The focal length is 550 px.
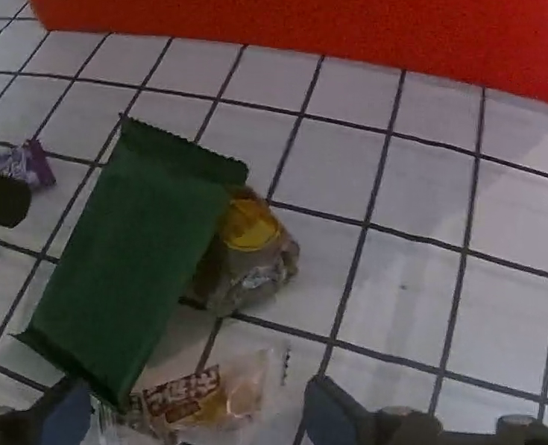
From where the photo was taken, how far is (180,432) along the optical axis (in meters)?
0.16

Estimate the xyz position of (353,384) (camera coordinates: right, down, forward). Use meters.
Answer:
(0.026, 0.051, 0.172)

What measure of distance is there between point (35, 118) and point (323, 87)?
0.448 ft

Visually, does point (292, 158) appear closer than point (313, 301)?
No

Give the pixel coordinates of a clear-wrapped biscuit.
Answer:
(203, 397)

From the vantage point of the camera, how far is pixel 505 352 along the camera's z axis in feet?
0.57

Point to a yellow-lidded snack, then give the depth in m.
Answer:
(252, 241), 0.169 m

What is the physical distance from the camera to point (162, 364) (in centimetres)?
17.8

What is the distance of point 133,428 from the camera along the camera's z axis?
16.4 centimetres

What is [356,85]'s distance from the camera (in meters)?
0.24

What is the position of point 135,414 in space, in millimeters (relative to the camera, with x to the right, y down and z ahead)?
(-43, 60, 163)

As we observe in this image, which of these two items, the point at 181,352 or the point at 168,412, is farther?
the point at 181,352

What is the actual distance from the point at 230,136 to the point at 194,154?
64 millimetres

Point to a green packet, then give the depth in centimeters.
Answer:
(128, 271), 16.5 centimeters

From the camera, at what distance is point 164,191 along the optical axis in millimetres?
166

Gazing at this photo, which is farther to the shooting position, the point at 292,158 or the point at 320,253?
the point at 292,158

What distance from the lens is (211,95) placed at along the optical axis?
245mm

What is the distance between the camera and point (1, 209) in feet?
0.55

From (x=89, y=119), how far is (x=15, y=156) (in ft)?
0.13

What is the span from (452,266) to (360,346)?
0.05 metres
